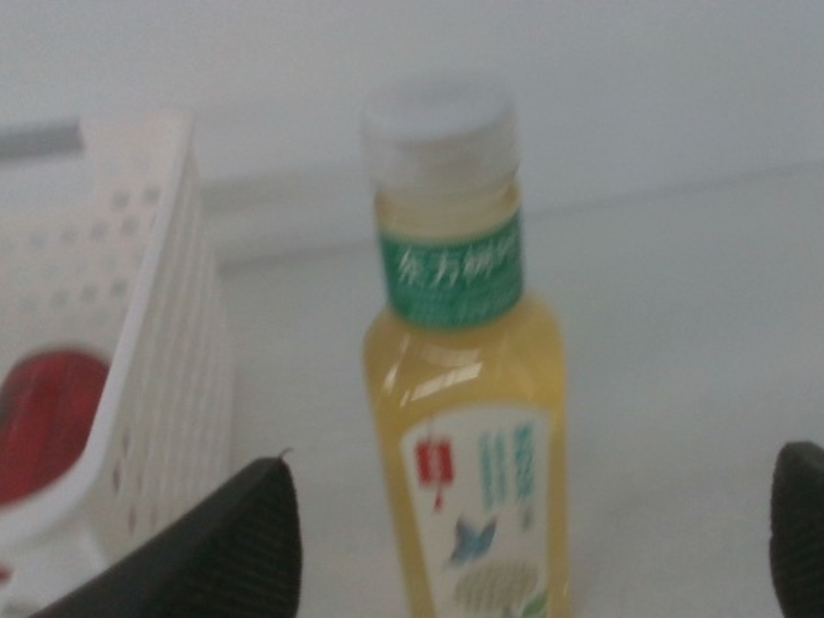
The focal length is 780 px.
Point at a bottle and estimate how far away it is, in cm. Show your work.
Pixel: (464, 359)
Opposite edges: (364, 350), (559, 345)
Apparent span = sqrt((559 - 364)^2 + (350 - 345)^2) = 195 px
True span: about 5.9 cm
Depth = focal length * true span / apparent span = 780 * 5.9 / 195 = 23.6 cm
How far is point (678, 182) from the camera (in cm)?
59.8
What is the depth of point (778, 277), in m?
0.503
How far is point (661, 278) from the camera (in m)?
0.506
